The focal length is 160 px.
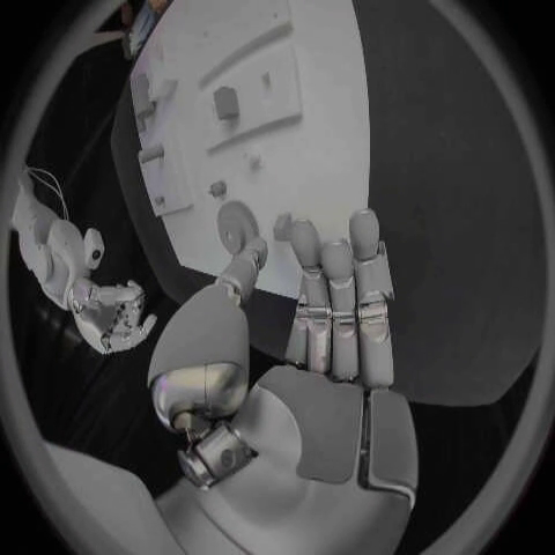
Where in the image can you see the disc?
[237,219]

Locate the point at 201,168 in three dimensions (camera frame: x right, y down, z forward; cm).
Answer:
(-10.0, -11.1, 17.0)

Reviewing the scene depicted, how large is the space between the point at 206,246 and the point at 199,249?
0.025 m

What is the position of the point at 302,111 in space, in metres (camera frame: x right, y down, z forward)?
(0.018, -0.104, 0.099)

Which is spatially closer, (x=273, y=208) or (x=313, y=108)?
(x=313, y=108)

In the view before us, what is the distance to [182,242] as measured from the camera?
0.942ft

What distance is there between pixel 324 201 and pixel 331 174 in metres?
0.021

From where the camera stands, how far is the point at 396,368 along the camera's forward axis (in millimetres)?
183

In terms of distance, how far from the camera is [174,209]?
22.2cm

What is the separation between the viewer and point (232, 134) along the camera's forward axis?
127mm

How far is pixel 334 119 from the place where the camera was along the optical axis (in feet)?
0.304

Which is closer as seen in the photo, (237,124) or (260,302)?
(237,124)

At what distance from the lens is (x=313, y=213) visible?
0.140 meters

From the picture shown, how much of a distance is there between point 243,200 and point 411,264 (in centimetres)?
18.3

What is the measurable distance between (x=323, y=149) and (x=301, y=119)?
0.027 metres

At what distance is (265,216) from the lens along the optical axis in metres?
0.166

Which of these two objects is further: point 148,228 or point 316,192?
point 148,228

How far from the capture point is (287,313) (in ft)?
0.776
